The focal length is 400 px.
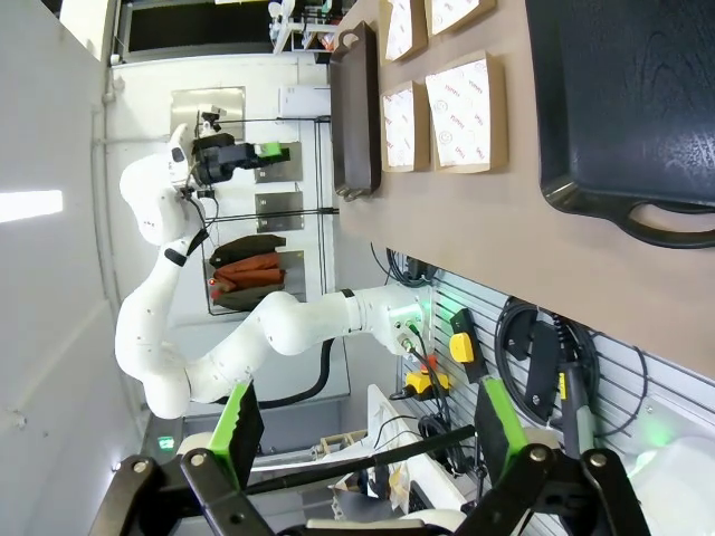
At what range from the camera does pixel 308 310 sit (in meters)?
0.924

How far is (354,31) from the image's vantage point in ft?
2.646

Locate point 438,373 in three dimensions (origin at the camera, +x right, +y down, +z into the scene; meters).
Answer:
(0.190, 0.227, 0.933)

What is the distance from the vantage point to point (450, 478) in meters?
0.868

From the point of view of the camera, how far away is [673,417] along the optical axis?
14.09 inches

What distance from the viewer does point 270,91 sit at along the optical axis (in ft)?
12.704

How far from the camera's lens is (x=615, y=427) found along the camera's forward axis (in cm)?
45.5

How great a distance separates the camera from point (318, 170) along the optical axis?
415.2 cm

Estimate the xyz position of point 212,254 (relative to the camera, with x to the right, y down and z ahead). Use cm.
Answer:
(-147.3, -24.2, 391.7)

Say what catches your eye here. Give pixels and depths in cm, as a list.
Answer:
- black tray (626, 101): 26.3 cm

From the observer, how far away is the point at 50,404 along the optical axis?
2121mm

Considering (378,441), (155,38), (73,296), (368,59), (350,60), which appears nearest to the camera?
(368,59)

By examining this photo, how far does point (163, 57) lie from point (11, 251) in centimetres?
280.9

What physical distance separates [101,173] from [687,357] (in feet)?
14.309

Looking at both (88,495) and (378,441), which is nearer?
(378,441)

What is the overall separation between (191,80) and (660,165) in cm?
439.4

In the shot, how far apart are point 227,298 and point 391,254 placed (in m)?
3.205

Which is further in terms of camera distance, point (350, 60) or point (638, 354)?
point (350, 60)
